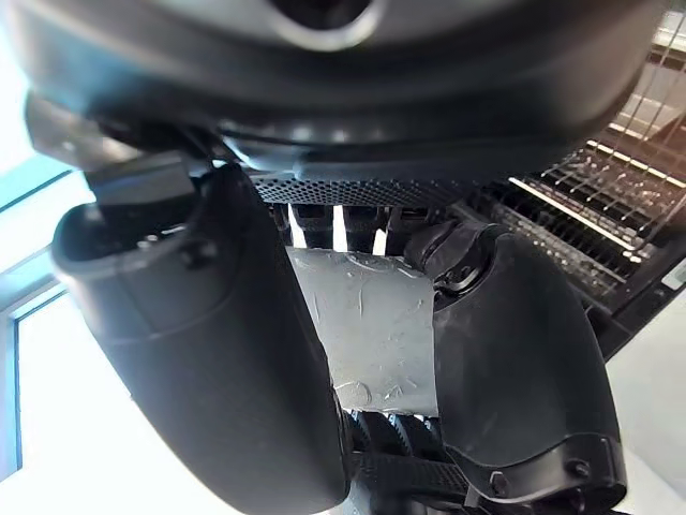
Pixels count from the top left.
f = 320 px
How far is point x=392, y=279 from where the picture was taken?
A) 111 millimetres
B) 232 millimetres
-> A) 111 millimetres
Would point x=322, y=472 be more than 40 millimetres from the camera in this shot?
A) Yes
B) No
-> A) Yes
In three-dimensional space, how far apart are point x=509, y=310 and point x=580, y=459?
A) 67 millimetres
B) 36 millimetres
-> B) 36 millimetres
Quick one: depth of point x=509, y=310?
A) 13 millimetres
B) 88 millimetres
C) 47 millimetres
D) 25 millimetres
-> B) 88 millimetres
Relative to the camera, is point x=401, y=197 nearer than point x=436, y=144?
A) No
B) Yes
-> A) No
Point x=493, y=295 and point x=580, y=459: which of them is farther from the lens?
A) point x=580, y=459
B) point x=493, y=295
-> B) point x=493, y=295
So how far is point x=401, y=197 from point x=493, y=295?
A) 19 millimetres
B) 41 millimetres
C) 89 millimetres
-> B) 41 millimetres
